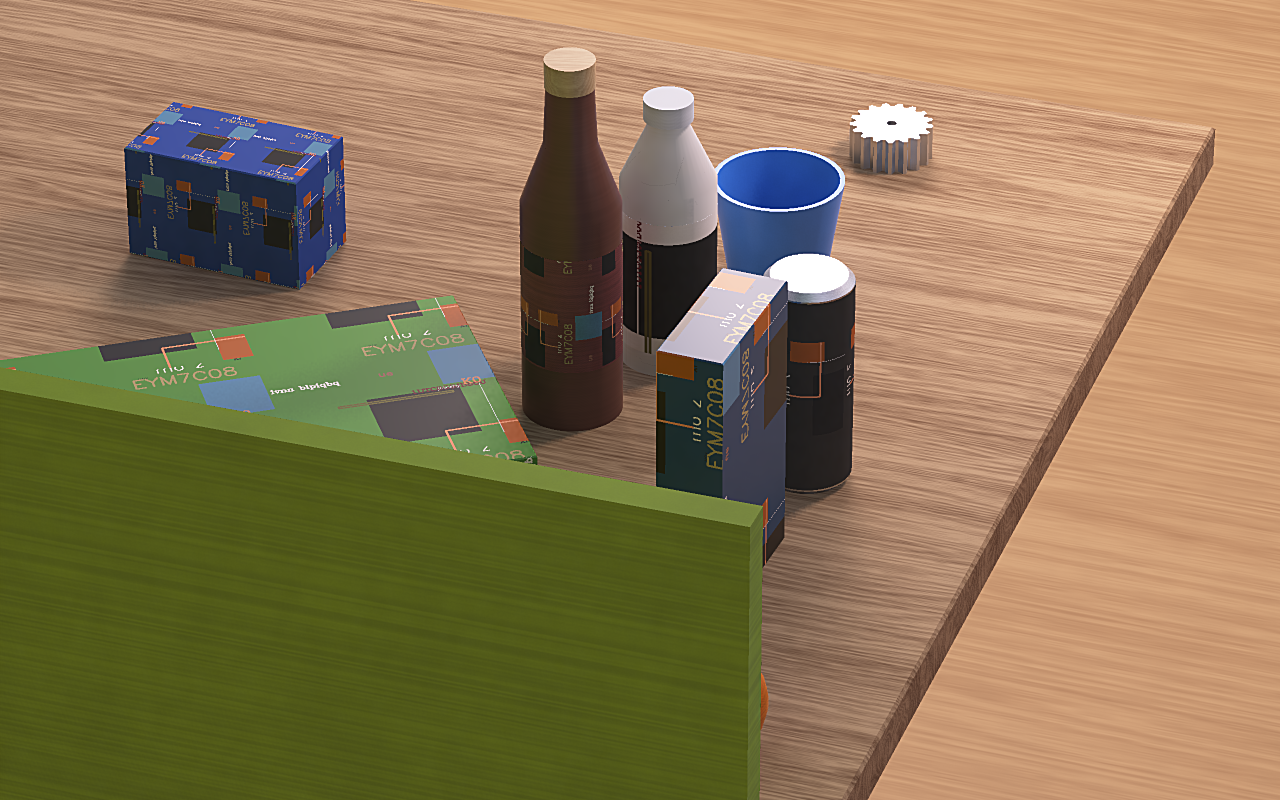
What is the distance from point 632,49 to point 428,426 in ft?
1.92

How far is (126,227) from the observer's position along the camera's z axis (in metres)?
3.54

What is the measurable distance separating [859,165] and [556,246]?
0.40m

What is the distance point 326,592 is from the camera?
2798 mm

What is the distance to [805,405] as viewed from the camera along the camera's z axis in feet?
10.62

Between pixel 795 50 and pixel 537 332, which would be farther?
pixel 795 50

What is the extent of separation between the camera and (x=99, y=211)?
11.687 ft

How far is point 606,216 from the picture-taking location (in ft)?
10.72

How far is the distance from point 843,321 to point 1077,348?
247 millimetres

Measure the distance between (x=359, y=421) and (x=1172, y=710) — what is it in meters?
1.13

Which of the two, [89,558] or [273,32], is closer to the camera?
[89,558]

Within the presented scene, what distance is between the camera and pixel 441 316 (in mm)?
3343

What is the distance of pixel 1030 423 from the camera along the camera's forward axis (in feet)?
10.96

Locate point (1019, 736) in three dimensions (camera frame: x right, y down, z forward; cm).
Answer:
(27.9, 24.8, 416.7)

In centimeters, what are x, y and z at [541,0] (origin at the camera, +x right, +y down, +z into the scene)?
(-9.0, -36.7, 519.3)

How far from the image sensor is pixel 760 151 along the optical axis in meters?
3.47

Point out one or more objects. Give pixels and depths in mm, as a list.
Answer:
- bottle (571,260): 3273 mm
